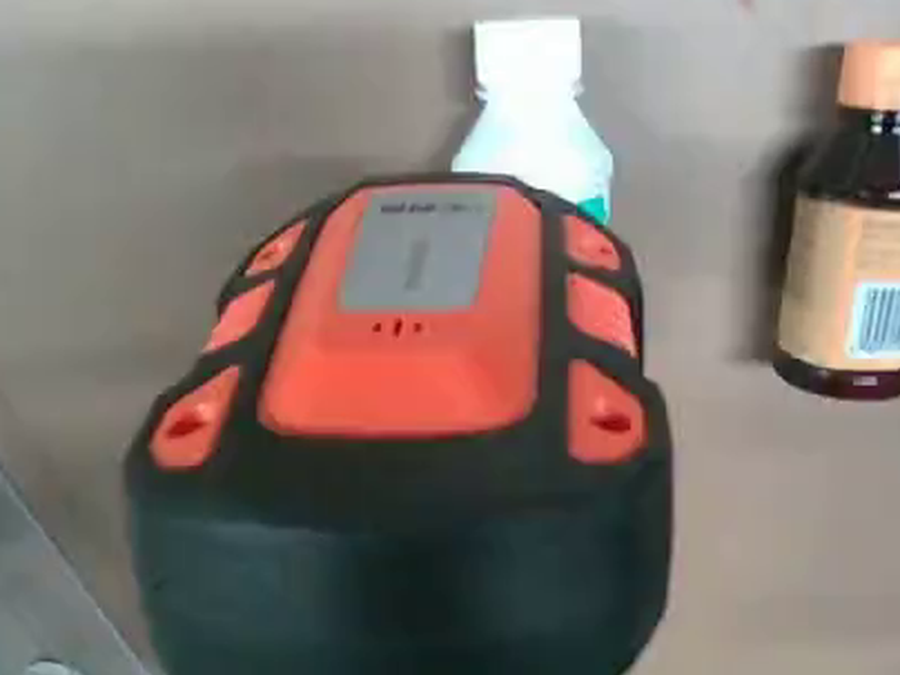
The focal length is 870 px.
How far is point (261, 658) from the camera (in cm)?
7.8
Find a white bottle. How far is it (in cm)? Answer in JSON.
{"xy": [533, 112], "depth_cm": 22.7}
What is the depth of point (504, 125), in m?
0.230
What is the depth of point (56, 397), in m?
0.307
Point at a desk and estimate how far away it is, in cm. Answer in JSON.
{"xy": [110, 76], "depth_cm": 25.6}
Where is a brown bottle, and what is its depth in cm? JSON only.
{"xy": [869, 226], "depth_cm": 23.5}
